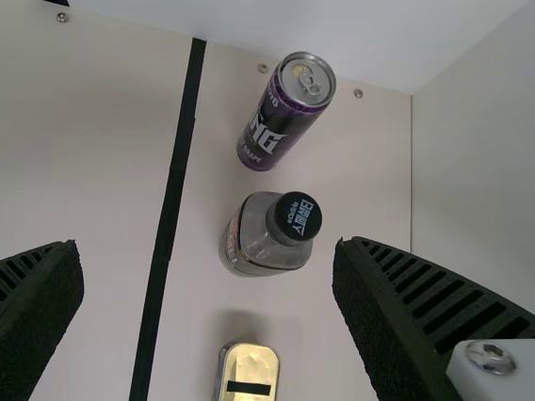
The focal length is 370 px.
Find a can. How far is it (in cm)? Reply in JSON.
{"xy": [301, 87], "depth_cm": 31.8}
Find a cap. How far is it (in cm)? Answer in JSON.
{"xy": [295, 216], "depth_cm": 27.3}
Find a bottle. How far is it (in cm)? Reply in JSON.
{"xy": [269, 232], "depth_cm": 27.9}
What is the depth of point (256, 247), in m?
0.302
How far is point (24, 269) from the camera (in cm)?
9.2
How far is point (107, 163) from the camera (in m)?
0.419
